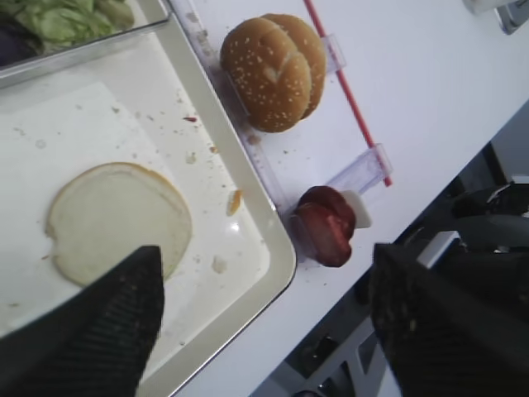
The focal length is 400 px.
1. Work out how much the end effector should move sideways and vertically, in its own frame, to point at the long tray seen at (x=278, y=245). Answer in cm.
right: 1.2 / down: 10.9
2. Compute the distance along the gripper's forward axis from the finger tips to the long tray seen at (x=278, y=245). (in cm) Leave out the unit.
20.1
